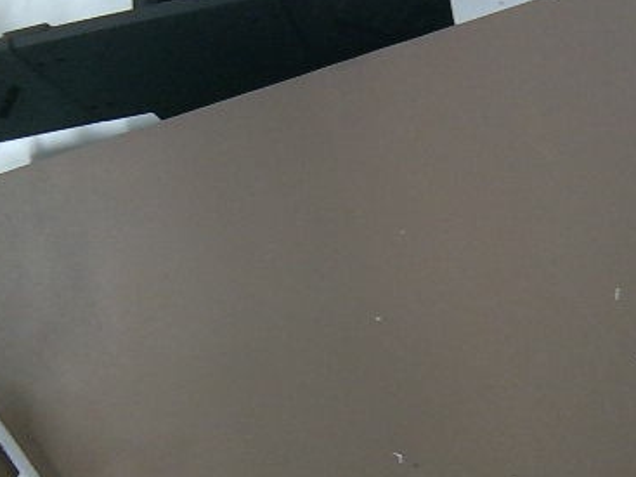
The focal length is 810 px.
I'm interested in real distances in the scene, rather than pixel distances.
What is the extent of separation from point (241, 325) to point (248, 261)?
0.042 m

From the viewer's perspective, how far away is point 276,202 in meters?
0.539

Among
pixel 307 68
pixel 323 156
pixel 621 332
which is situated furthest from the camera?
pixel 307 68

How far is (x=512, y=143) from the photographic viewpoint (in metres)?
0.510

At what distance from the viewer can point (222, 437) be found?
505 millimetres

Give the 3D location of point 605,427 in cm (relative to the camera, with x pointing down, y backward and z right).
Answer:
(10.9, -44.9, 16.6)

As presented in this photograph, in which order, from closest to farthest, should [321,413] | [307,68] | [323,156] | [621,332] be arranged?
[621,332] → [321,413] → [323,156] → [307,68]

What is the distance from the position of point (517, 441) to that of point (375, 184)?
185 millimetres

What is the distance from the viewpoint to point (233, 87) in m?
0.623

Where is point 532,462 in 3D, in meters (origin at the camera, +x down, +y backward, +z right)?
(0.130, -0.454, 0.125)

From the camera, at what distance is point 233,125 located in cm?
56.1

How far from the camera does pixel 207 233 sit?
546 mm

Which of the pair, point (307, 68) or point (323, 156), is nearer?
point (323, 156)

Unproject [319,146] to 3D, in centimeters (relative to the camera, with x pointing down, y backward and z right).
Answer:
(-6.0, -54.1, 0.2)

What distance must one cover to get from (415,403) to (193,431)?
142 mm

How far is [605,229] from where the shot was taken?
18.89 inches

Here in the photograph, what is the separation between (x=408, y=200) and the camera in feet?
1.695

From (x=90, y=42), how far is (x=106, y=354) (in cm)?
20.5

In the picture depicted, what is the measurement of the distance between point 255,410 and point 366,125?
0.198 m

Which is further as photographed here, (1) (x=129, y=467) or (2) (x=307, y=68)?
(2) (x=307, y=68)

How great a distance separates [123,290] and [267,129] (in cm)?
14.4

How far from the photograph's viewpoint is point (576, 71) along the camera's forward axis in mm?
511
